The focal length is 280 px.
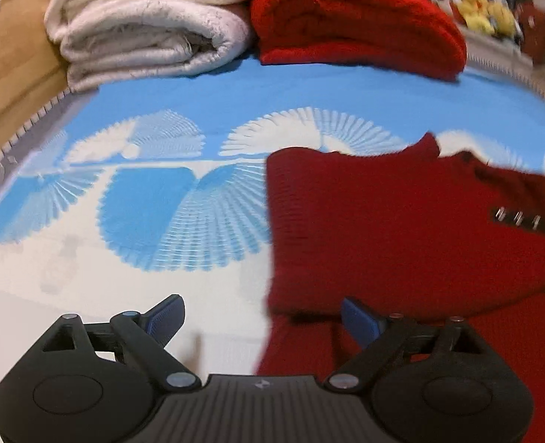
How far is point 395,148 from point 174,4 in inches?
22.16

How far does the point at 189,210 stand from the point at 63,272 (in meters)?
0.162

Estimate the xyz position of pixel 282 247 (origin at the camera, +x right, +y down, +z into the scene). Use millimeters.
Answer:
(8, 20, 218)

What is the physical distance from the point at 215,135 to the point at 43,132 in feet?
1.640

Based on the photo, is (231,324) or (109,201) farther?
(109,201)

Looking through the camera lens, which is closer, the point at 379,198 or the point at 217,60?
the point at 379,198

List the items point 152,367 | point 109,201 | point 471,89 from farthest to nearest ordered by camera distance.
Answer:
1. point 471,89
2. point 109,201
3. point 152,367

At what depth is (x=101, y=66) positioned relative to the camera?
0.579 meters

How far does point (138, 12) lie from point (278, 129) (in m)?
0.480

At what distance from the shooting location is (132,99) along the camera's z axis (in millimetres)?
521

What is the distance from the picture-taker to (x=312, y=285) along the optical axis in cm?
19.1

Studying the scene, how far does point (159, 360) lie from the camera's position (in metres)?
0.066

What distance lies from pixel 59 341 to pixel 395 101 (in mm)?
585

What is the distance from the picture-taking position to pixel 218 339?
198 mm

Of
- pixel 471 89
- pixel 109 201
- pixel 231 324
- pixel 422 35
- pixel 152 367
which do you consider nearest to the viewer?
pixel 152 367

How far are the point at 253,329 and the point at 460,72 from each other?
32.47 inches

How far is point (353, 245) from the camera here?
20.8cm

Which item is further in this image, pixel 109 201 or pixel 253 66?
pixel 253 66

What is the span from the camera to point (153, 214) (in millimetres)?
287

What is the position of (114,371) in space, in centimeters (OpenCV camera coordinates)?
(-4.0, 3.8, 5.5)

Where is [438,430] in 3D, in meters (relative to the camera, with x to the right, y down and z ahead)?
(0.034, 0.042, 0.036)

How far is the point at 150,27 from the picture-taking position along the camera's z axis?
50.5 cm

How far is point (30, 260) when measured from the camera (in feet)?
0.809
